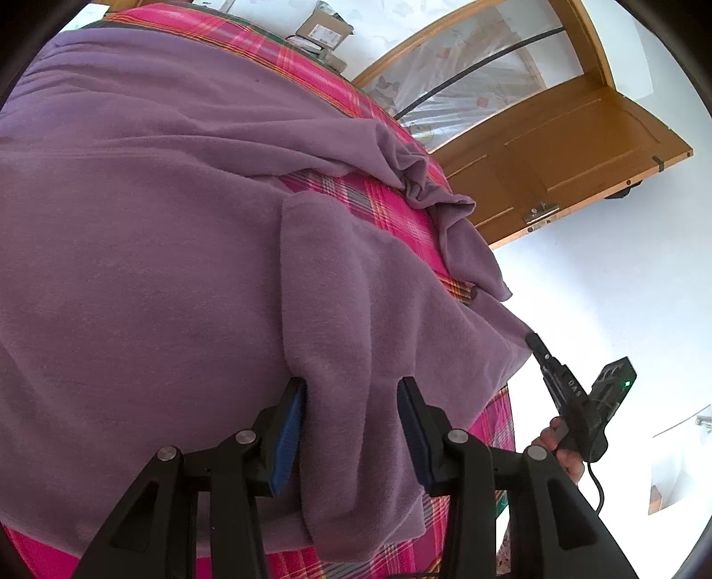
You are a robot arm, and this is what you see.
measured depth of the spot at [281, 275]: 139 millimeters
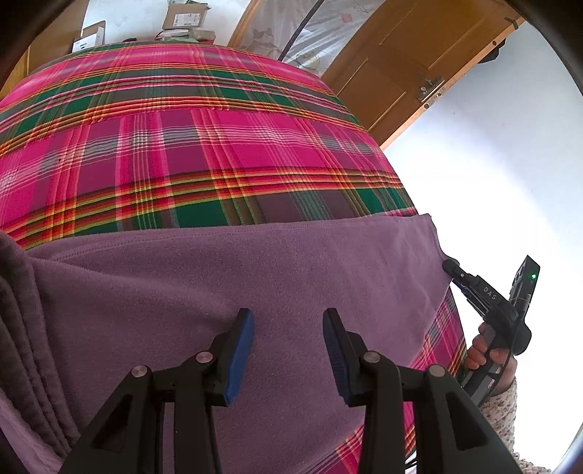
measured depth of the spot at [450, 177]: 927 millimeters
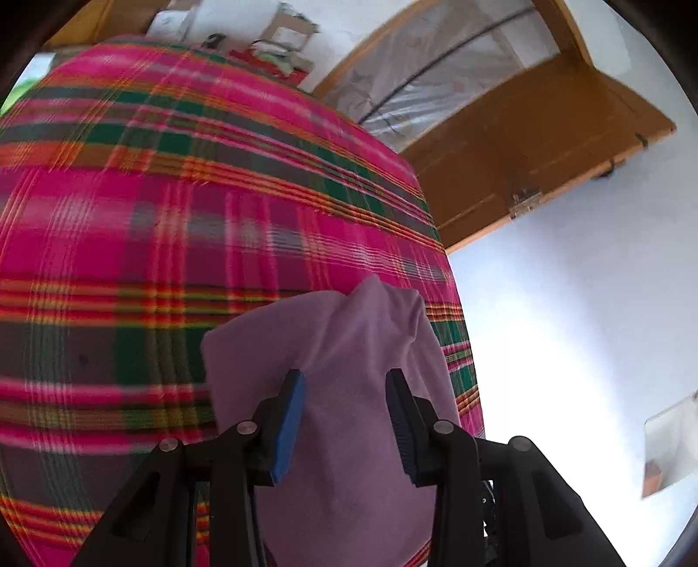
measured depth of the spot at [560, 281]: 970 millimeters
